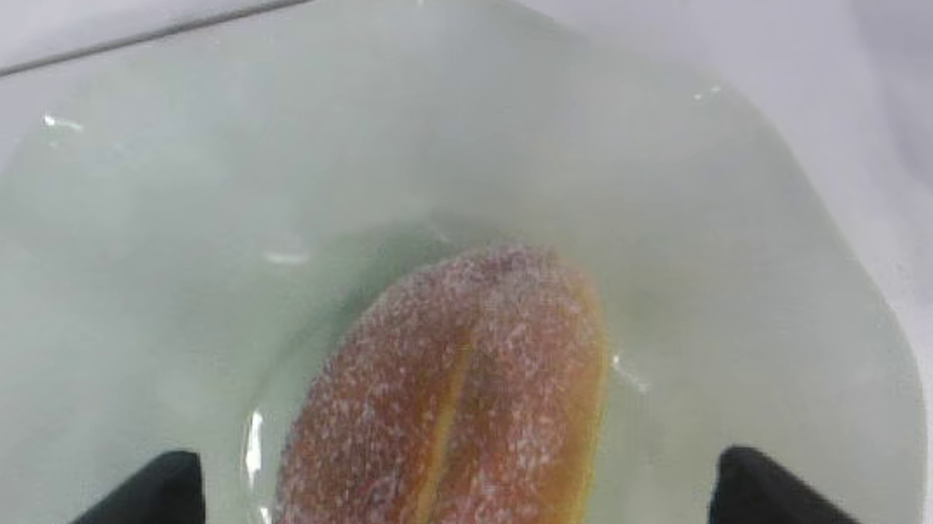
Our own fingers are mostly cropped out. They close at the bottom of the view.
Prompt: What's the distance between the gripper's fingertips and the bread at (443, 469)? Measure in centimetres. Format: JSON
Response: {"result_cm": 3.9}

